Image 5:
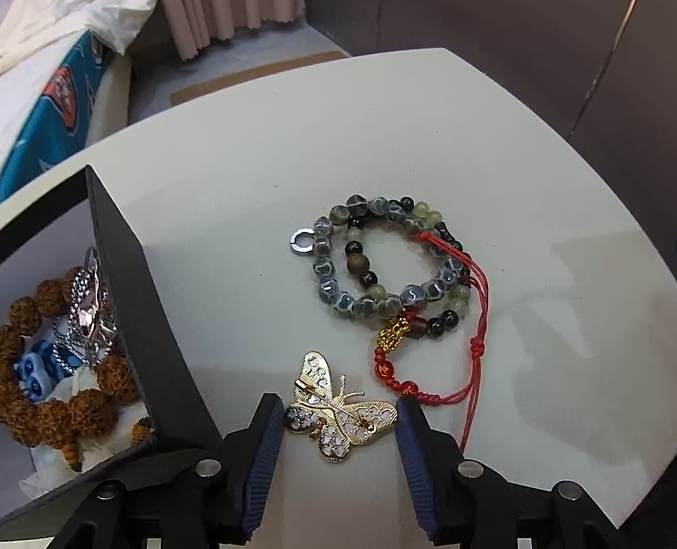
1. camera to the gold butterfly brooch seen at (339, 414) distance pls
The depth is 118 mm.
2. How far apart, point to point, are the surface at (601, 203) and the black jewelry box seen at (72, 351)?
309 mm or so.
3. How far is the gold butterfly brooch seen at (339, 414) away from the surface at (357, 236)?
~79 mm
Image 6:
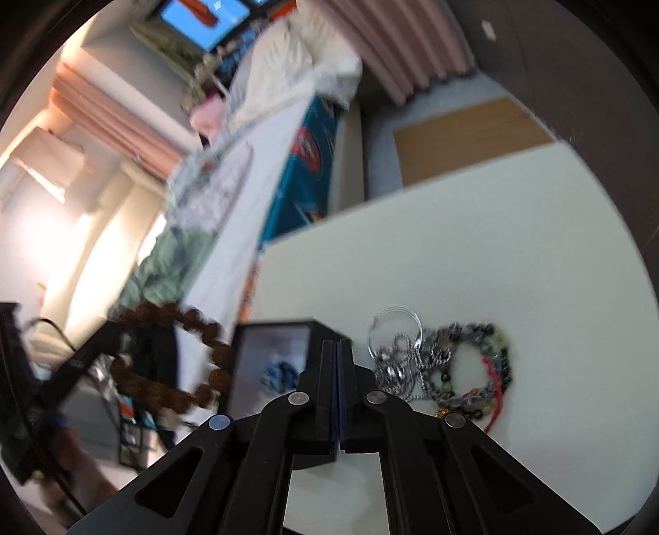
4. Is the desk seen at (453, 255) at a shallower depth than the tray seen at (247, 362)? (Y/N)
Y
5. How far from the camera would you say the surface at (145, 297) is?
Estimated at 526 mm.
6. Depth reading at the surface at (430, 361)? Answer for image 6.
The camera is 179 mm from the surface at (430, 361).
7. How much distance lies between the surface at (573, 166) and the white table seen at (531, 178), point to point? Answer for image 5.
The distance is about 50 mm.
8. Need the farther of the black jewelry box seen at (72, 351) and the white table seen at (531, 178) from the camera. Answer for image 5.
The farther one is the white table.
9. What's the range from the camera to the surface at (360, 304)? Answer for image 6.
Roughly 244 mm from the viewpoint.
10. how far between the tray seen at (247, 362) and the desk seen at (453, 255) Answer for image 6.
Estimated: 228 mm.
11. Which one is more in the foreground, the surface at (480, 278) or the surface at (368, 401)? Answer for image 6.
The surface at (368, 401) is the nearer one.
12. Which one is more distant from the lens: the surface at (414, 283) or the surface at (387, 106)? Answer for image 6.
It would be the surface at (387, 106).
